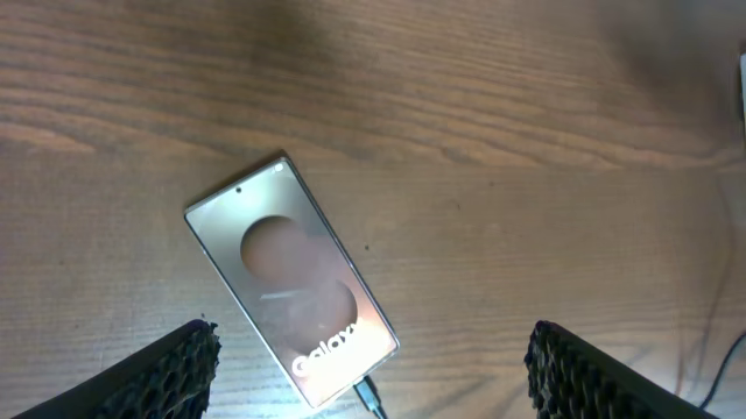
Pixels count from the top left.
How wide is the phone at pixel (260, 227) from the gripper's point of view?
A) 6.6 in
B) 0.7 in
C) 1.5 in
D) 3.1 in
D)
